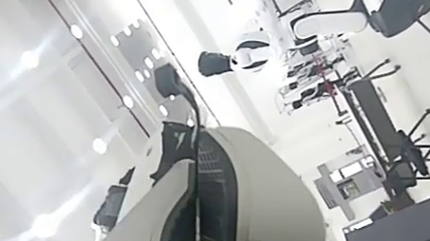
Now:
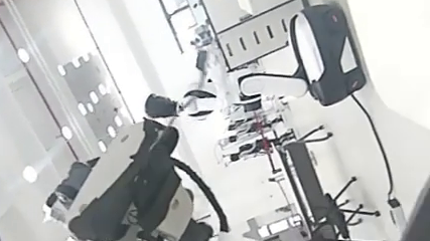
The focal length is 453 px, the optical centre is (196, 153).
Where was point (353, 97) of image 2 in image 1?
[421, 23]
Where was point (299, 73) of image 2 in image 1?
[356, 6]
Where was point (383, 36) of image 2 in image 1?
out of view
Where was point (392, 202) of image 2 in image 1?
out of view
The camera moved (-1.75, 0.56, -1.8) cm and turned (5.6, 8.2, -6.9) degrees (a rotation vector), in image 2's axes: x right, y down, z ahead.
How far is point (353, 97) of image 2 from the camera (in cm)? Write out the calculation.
In image 1: (421, 23)
Lens distortion: small
Without the rotation = (421, 23) rotated by (-5.6, -8.2, 6.9) degrees = (352, 98)
Parallax in x = 352 - 353 = -1 px, too small to triangulate
Depth by eye ~ 352.7 cm
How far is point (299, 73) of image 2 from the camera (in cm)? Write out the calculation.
In image 1: (356, 6)
Lens distortion: small
Without the rotation = (356, 6) rotated by (-5.6, -8.2, 6.9) degrees = (296, 73)
Parallax in x = 296 - 299 = -3 px, too small to triangulate
Depth by eye ~ 332.6 cm
